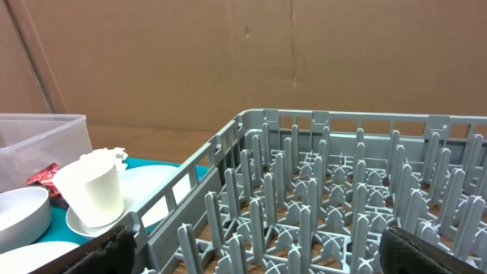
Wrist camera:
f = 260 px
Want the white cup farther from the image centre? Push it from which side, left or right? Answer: Right.
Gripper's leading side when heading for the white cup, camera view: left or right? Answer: Left.
